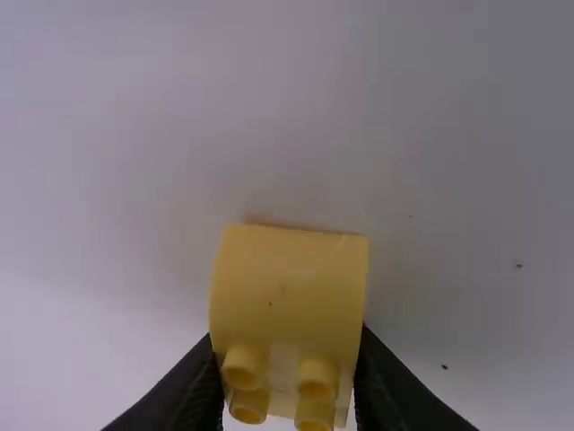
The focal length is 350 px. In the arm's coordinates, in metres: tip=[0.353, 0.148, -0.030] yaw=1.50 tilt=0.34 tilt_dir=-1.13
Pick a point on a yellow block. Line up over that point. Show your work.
Yellow block: at (289, 281)
Spot straight below the gripper: (290, 348)
Offset right in the image: about 0.001 m
Offset up in the image: about 0.030 m
Image right, in the arm's axes = (cos(yaw), sin(yaw)) = (cos(1.50), sin(1.50)) = (0.071, 0.997)
Image up, in the arm's axes = (-sin(yaw), cos(yaw)) = (-0.997, 0.071)
Move = offset right * image right + offset up * image up = 0.001 * (0.071, 0.997) + 0.030 * (-0.997, 0.071) = (-0.030, 0.003) m
Goal = tip + move = (0.353, 0.148) + (-0.030, 0.003) = (0.323, 0.151) m
Distance to move = sqrt((-0.030)^2 + 0.003^2) = 0.030 m
Lined up already (within 0.02 m)? 0.030 >= 0.02, so no
